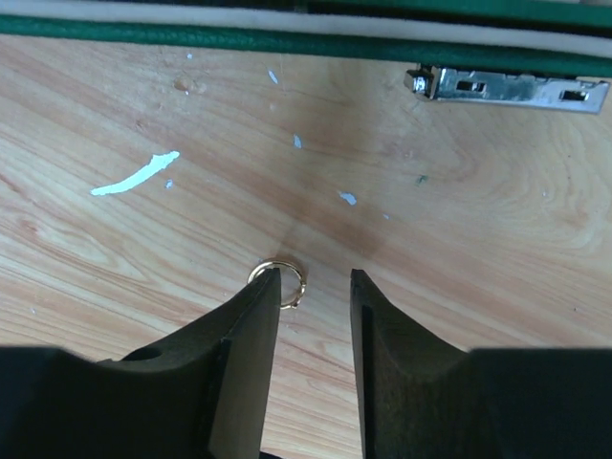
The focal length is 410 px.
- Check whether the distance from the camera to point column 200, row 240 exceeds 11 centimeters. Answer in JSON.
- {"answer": true}
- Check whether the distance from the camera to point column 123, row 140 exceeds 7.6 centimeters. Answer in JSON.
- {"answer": true}
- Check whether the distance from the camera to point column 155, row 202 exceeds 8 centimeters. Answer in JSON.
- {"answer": true}
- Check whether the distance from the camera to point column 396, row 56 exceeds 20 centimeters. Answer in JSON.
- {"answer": false}
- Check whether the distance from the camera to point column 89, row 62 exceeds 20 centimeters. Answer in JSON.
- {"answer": false}
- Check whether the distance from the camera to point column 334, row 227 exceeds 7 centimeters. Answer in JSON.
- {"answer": true}
